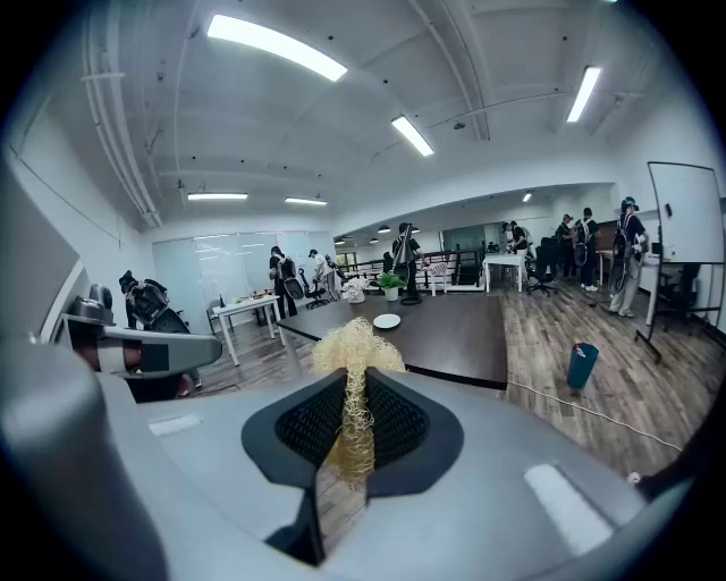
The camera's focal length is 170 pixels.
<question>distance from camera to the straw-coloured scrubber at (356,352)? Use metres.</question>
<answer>0.106 m</answer>
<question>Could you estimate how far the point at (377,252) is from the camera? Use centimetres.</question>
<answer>553.7 cm</answer>
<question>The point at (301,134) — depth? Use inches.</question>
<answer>98.5 in</answer>
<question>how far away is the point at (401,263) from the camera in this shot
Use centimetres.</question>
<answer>116.3 cm</answer>
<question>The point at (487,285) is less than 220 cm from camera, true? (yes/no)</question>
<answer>No</answer>
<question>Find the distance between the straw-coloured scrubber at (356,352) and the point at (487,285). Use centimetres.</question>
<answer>421.9 cm</answer>
